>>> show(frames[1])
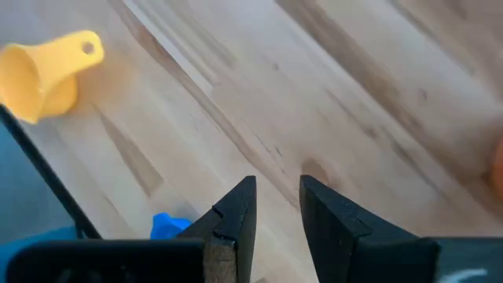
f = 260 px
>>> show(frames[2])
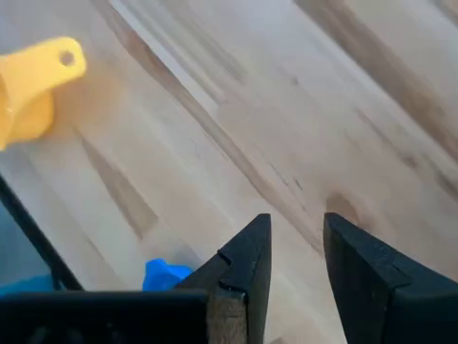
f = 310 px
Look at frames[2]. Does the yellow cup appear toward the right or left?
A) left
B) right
A)
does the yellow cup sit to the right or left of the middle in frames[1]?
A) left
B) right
A)
